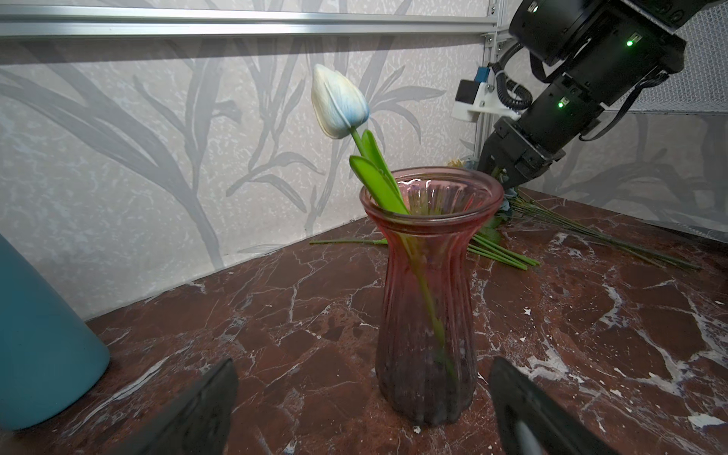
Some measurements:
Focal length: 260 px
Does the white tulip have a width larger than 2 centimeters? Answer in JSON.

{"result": true}

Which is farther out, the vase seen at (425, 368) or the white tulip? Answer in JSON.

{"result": "vase"}

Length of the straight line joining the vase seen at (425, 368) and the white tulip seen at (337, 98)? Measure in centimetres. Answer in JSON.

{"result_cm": 21.0}

